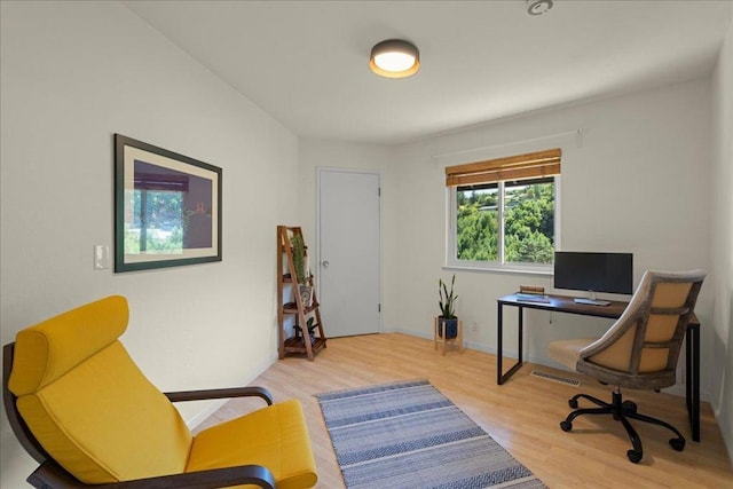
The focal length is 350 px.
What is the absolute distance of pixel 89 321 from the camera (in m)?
1.22

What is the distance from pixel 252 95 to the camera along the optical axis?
2.94m

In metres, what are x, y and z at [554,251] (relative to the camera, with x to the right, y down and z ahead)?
(1.80, 0.07, 3.33)

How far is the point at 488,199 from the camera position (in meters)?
3.84

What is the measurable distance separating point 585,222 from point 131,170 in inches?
135

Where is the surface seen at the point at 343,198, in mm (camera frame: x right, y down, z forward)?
(-293, -571, 4340)

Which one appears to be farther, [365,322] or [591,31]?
[365,322]

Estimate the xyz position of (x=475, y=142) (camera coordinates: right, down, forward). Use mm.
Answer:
(1191, -1110, 3791)

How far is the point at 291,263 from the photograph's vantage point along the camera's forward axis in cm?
354

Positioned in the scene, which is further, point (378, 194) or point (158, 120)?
point (378, 194)

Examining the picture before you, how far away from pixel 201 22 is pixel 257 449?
2166 mm

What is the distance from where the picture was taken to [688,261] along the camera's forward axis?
2656 millimetres

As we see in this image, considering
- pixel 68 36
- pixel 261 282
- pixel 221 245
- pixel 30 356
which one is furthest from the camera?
pixel 261 282

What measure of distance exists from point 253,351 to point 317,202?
188 cm

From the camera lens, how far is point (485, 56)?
2.29 metres

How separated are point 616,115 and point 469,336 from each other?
8.25ft

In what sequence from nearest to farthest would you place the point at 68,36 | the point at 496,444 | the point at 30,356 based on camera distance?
the point at 30,356
the point at 68,36
the point at 496,444

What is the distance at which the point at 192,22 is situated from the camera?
192 centimetres

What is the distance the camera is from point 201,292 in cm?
240

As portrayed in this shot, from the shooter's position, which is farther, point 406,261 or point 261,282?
point 406,261

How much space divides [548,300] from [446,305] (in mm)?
1276

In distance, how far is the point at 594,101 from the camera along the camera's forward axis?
3.02 metres

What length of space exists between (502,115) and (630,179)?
124 centimetres
